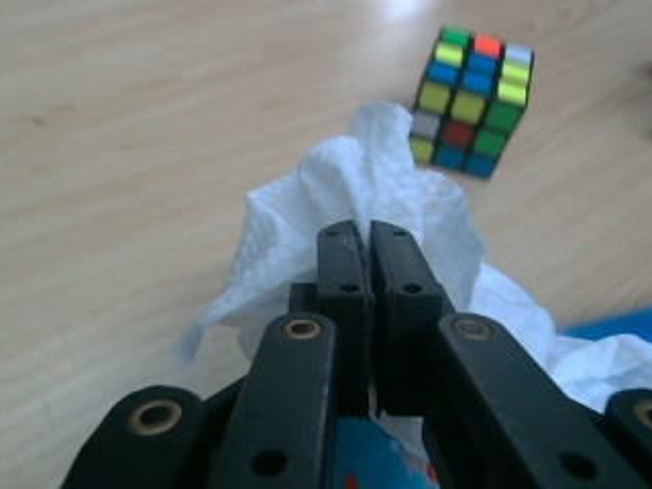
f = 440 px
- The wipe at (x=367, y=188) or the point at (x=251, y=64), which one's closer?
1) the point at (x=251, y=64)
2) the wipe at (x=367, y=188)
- 2) the wipe at (x=367, y=188)
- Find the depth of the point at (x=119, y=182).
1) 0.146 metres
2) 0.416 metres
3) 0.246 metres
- 3) 0.246 metres
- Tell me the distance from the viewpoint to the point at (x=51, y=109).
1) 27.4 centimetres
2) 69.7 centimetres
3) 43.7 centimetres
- 1) 27.4 centimetres
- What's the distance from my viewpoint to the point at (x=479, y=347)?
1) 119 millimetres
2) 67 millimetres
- 2) 67 millimetres
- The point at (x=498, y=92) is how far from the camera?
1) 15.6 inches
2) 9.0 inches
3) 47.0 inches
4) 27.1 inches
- 2) 9.0 inches
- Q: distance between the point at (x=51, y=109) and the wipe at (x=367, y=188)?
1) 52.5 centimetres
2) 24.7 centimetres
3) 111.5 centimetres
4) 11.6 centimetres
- 2) 24.7 centimetres
